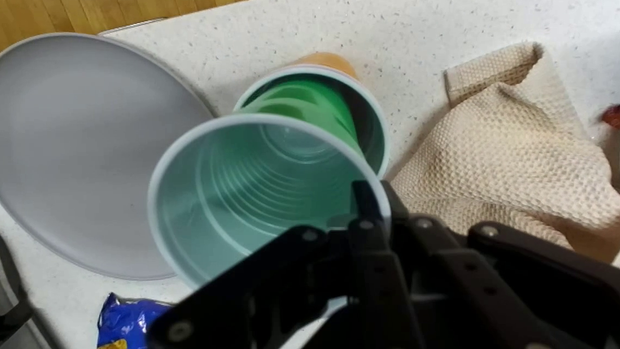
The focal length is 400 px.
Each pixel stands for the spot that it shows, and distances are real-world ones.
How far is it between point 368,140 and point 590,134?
0.20m

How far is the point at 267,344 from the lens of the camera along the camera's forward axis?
0.340 ft

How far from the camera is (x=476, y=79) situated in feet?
1.03

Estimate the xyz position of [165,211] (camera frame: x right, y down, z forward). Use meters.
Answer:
(-0.056, 0.014, 0.153)

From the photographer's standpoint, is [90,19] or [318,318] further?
[90,19]

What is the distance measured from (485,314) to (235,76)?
0.29 metres

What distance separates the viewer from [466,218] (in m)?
0.34

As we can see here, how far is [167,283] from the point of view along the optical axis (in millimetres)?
455

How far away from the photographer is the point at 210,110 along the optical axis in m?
0.35

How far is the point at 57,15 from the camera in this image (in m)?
1.05

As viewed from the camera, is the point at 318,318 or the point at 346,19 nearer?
the point at 318,318

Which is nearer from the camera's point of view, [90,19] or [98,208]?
[98,208]

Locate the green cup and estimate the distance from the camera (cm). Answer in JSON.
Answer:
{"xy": [241, 202], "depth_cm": 19.8}

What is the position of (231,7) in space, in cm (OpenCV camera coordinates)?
(-6.1, -13.0, 30.9)

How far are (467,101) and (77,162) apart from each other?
0.35m

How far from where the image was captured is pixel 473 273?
9.7 centimetres

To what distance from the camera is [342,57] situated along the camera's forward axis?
12.56 inches
